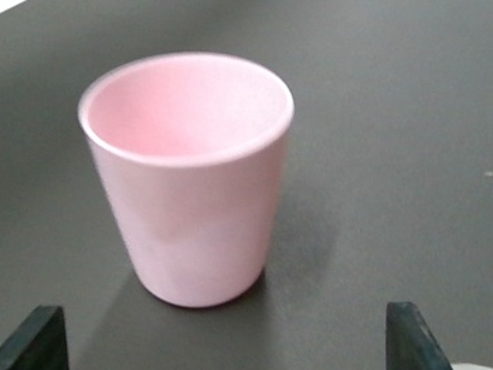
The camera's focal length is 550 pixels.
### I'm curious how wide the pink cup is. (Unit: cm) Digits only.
6.5

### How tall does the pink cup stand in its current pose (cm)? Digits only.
8.2

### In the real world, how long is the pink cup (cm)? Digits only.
10.0

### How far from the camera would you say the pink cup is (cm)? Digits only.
24.4

